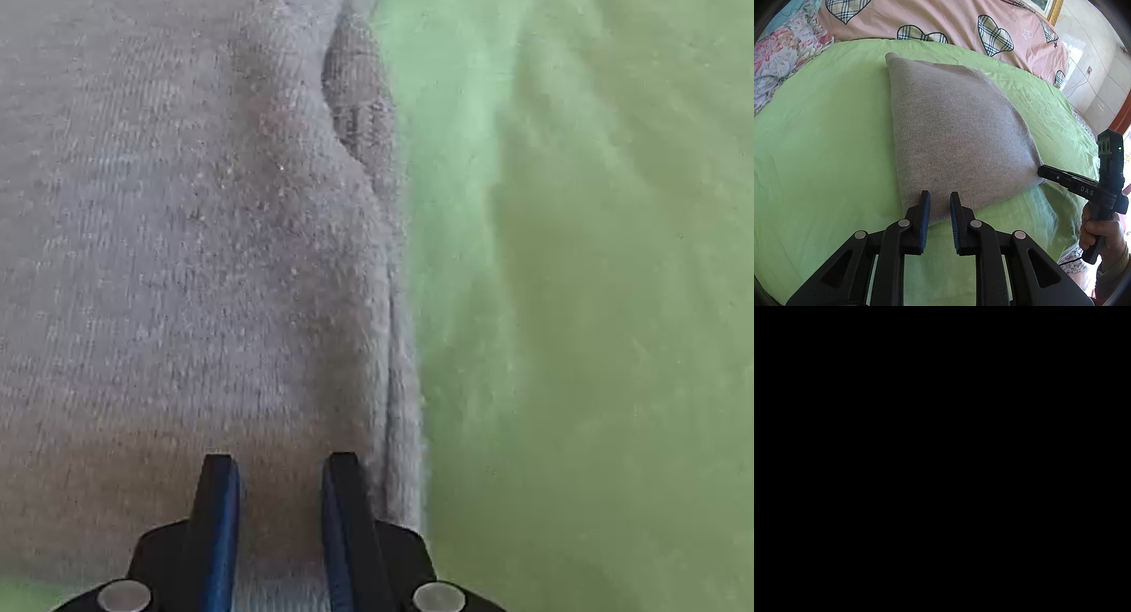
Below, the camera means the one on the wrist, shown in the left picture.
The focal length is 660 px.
depth from camera for the point at (650, 221)
Give it in centimetres. No need to be exact.
Answer:
Around 16 centimetres.
Based on this photo, what's the distance between the point at (481, 572) and the point at (650, 221)? Give it in centimetres. No need to be exact.
Answer:
Around 10 centimetres.
What is the true 3D distance from the point at (721, 90) to the point at (556, 63)? Give it in centimetres. No need to be exact.
Answer:
Around 6 centimetres.
Give me the range from the camera to the point at (294, 560). Give it in centimetres. No need to be exact.
Answer:
Around 12 centimetres.
How far into the scene is the point at (721, 90), counting from the camera? Give it in centimetres. No need to be exact.
Answer:
Around 18 centimetres.
farther from camera: the point at (481, 572) than the point at (645, 141)?
Answer:
No.
Which of the point at (556, 63) and the point at (74, 45) is the camera farther from?
Answer:
The point at (556, 63).
Judging from the image, how far is the point at (74, 45) from the point at (294, 560)? Give it in centimetres. No need to be exact.
Answer:
Around 17 centimetres.
